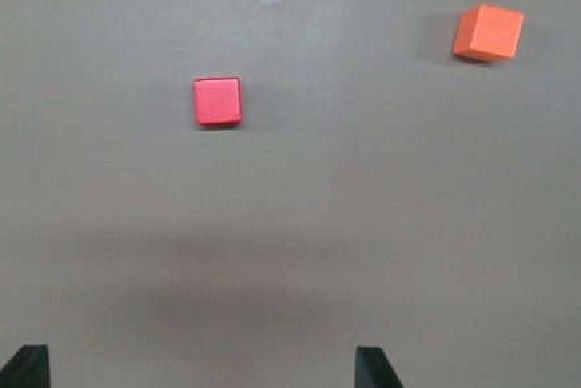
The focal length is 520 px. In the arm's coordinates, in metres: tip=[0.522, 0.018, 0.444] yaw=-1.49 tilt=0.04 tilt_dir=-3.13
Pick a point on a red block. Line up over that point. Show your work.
Red block: pixel (218, 99)
Where the gripper would land: (229, 168)
Gap right in the picture: about -0.010 m
Gap up in the picture: about 0.080 m
Picture right, in the arm's axes = (cos(yaw), sin(yaw)) = (cos(-1.49), sin(-1.49)) = (0.081, -0.997)
Picture up, in the arm's axes = (-sin(yaw), cos(yaw)) = (0.997, 0.081)
Move = gap right * picture right + gap up * picture up = -0.010 * (0.081, -0.997) + 0.080 * (0.997, 0.081) = (0.079, 0.016) m
New position = tip + move = (0.522, 0.018) + (0.079, 0.016) = (0.601, 0.034) m
Distance to move = sqrt(0.079^2 + 0.016^2) = 0.081 m
Lined up already (within 0.02 m)? 0.081 >= 0.02, so no
